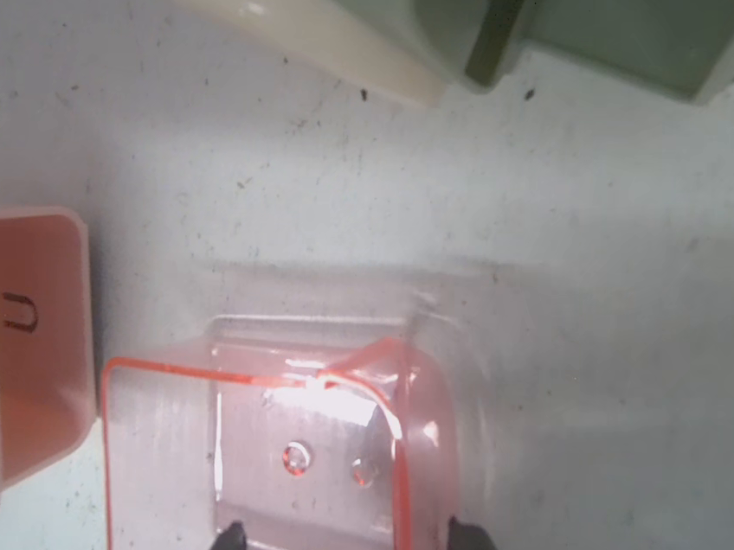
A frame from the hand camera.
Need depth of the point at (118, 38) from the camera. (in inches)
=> around 4.9 inches
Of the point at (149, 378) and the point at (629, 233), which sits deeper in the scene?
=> the point at (149, 378)
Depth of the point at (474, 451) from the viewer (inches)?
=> around 4.5 inches
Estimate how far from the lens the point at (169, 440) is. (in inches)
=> around 5.2 inches
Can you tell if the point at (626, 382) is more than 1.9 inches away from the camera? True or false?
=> true
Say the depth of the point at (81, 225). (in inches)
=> around 4.9 inches
